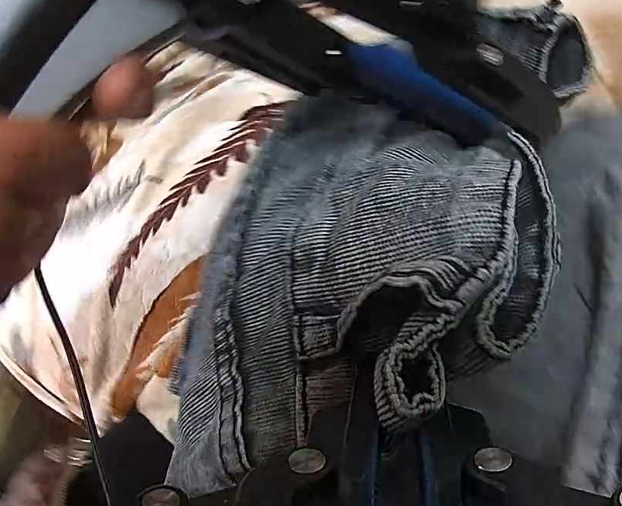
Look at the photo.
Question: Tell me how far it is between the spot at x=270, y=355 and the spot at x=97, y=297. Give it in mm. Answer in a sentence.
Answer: distance from the spot at x=270, y=355 to the spot at x=97, y=297 is roughly 267 mm

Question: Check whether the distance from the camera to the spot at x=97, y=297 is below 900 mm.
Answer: Yes.

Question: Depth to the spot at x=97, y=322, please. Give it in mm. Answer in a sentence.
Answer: In this image, the depth of the spot at x=97, y=322 is roughly 335 mm.

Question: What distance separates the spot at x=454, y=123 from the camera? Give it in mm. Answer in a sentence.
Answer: Relative to the camera, the spot at x=454, y=123 sits at a depth of 141 mm.

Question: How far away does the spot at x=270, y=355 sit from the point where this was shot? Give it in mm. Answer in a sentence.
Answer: The camera is separated from the spot at x=270, y=355 by 130 mm.

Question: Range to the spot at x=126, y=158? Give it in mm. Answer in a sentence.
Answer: The camera's distance to the spot at x=126, y=158 comes out to 478 mm.

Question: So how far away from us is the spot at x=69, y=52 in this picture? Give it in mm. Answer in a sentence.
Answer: In this image, the depth of the spot at x=69, y=52 is roughly 81 mm.

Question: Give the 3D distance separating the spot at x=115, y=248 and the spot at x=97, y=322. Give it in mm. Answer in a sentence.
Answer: The spot at x=97, y=322 lies at a distance from the spot at x=115, y=248 of about 67 mm.

